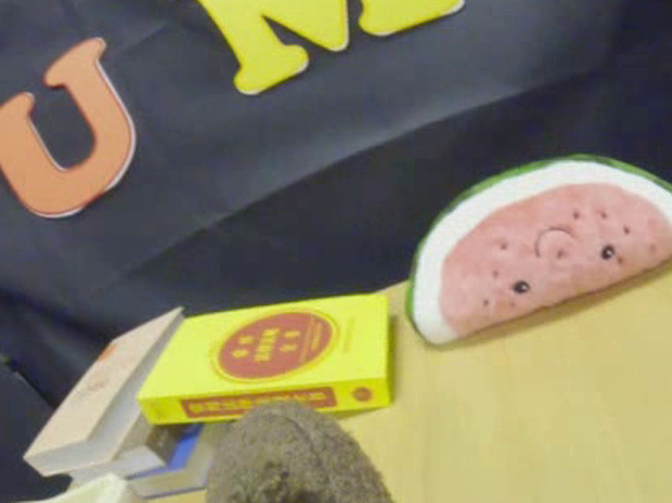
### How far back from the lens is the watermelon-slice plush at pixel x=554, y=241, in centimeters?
The watermelon-slice plush at pixel x=554, y=241 sits about 45.9 centimeters away.

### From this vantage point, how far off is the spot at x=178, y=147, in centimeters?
The spot at x=178, y=147 sits about 79.5 centimeters away.

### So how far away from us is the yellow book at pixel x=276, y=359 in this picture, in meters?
Somewhere near 0.515 meters.

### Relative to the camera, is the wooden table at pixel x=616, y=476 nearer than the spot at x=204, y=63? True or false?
true

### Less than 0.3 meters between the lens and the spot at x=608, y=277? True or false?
false

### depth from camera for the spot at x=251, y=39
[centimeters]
The depth is 71.9 centimeters.

